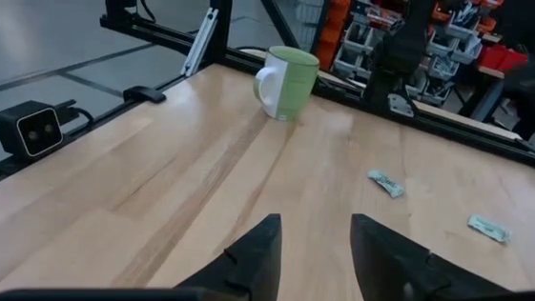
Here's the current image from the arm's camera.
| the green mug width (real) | 9.3 cm |
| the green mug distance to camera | 47.2 cm |
